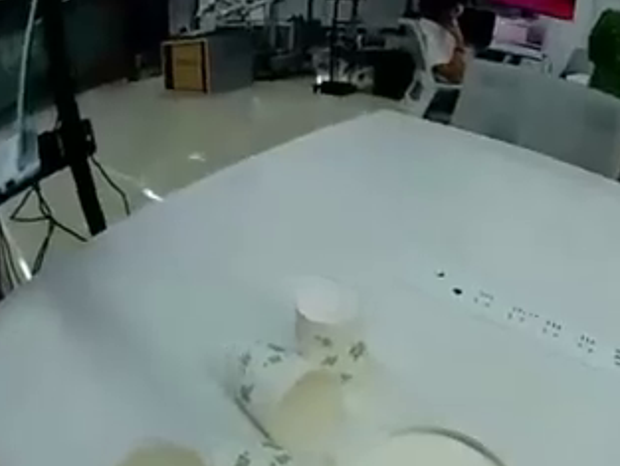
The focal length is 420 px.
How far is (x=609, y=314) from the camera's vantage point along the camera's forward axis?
403 millimetres

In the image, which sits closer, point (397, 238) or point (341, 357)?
point (341, 357)

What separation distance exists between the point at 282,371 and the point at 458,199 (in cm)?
48.2

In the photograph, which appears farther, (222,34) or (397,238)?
(222,34)

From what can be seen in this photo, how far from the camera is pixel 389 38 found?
4.05m

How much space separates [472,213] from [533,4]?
2.36 metres

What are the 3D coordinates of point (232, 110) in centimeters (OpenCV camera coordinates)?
(-77.3, -116.0, 381.7)

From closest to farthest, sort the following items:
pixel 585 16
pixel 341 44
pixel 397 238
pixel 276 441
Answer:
1. pixel 276 441
2. pixel 397 238
3. pixel 585 16
4. pixel 341 44

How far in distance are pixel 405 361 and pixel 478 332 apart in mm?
92

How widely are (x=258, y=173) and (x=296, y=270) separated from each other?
314 millimetres

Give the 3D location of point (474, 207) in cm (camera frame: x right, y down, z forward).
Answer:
(26.3, -4.5, 63.6)

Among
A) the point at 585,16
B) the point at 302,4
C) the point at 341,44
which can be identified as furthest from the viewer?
the point at 302,4

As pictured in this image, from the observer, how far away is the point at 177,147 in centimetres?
307.0

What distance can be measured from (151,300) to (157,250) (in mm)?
109

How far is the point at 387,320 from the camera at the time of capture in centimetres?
42.7

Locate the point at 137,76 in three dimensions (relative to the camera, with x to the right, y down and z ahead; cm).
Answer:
(-249.0, -217.3, 517.7)

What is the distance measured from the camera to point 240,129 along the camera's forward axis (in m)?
3.29

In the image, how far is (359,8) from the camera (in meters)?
4.71

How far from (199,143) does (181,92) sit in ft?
6.50

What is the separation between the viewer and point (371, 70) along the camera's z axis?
4.09 m

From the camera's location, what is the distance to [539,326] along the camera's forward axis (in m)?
0.40

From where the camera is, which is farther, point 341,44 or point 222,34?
point 341,44

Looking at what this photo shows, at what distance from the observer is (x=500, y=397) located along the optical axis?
12.83 inches
